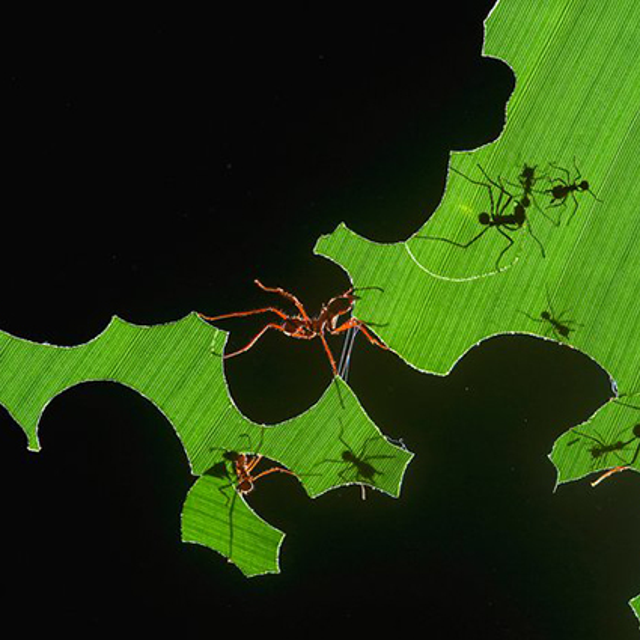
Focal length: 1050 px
### How much distance separates the camera from the ant silhouette at 496,217?
1. 41.0 cm 2. 8.6 cm 3. 18.7 cm
2

